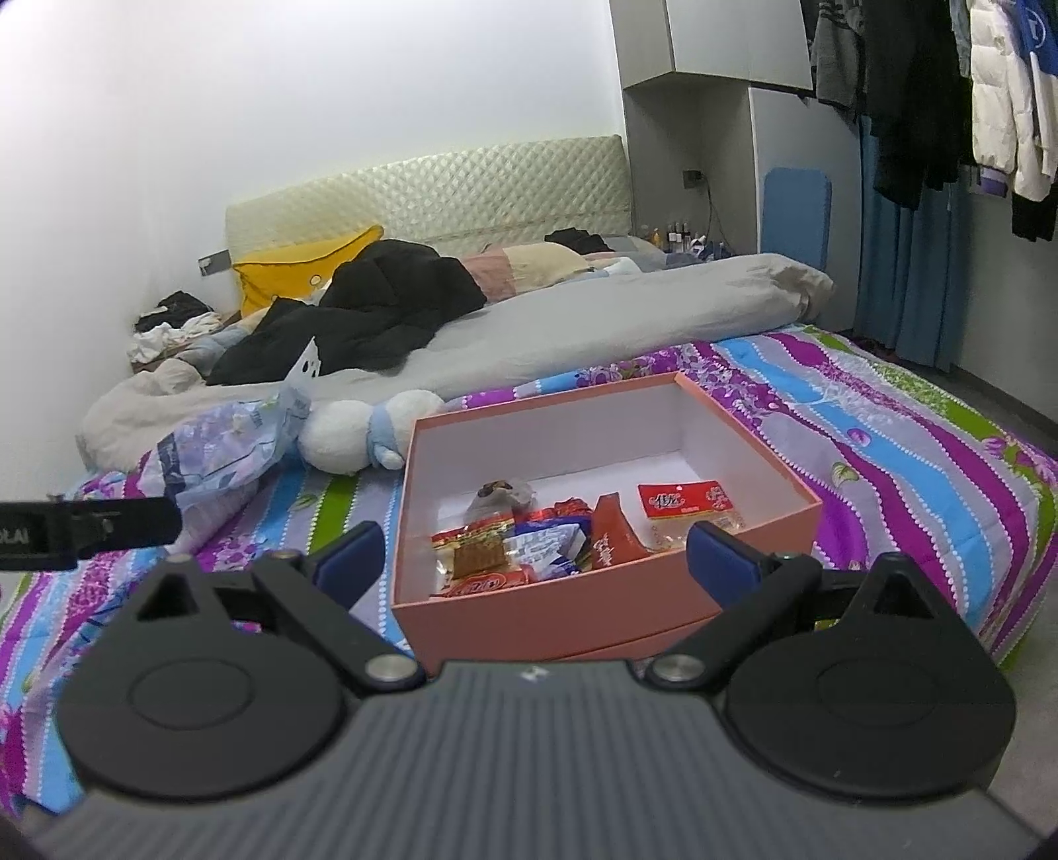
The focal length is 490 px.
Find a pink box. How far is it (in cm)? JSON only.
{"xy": [615, 437], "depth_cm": 61.8}
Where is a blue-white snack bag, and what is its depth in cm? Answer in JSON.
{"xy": [233, 443], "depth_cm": 60.2}
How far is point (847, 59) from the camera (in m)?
1.024
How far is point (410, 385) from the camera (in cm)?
81.6
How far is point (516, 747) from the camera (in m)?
0.043
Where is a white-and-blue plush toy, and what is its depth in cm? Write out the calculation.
Location: (347, 437)
Opposite edges: (368, 404), (377, 466)
Size in pixels = sqrt((377 - 368)**2 + (466 - 404)**2) = 63 px
Real size ~ 8.8 cm
Depth = focal length * real size / size in pixels = 490 * 8.8 / 63 = 68.4 cm
